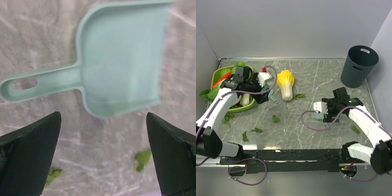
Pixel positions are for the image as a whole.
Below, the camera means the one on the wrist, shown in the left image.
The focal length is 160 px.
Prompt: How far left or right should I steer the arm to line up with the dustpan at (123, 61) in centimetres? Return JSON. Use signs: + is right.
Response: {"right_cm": 2.6}

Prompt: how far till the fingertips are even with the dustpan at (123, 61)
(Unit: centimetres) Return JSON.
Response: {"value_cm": 9.7}

